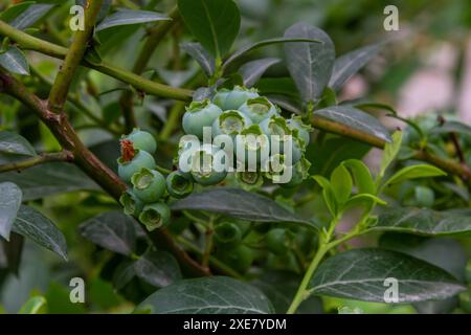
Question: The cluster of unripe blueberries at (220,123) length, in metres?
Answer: Approx. 0.05 m

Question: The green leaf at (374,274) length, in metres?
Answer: Approx. 0.05 m

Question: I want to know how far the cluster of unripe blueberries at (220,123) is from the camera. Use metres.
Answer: Approx. 0.35 m

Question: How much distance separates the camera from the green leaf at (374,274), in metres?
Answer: Approx. 0.39 m

